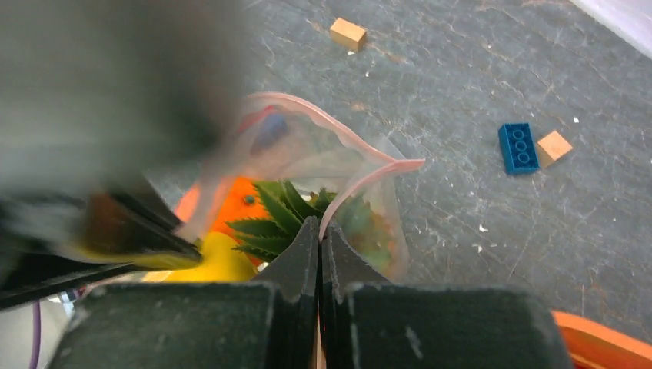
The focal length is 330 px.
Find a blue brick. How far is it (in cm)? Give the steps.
Pixel: (514, 134)
Opposite edges: (502, 151), (534, 145)
Apparent span = sqrt((534 - 502)**2 + (151 - 145)**2) = 33 px
True span ~ 3.8 cm
Depth = focal length * true span / apparent span = 330 * 3.8 / 33 = 38.0 cm
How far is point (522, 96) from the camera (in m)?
0.457
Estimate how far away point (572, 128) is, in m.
0.435
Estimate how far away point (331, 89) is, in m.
0.487
